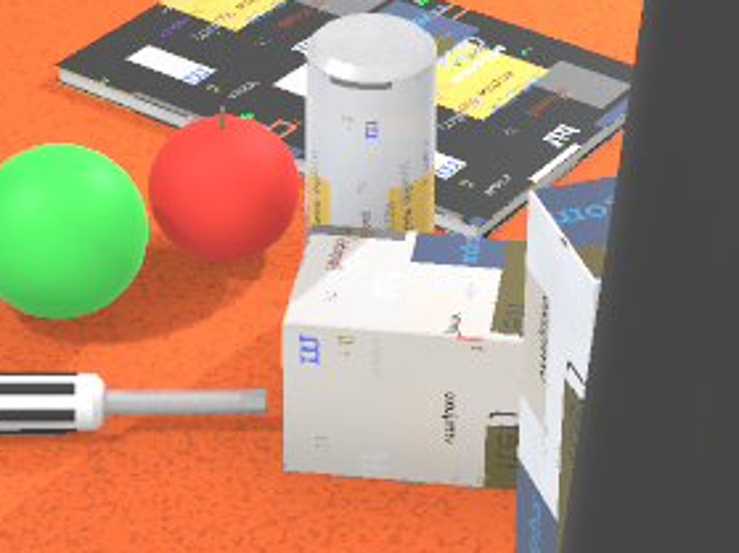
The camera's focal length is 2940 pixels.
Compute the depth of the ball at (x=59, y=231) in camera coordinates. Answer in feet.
4.0 feet
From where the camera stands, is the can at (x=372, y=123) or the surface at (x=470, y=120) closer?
The can at (x=372, y=123)
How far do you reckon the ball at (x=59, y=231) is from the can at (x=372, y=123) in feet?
0.5 feet
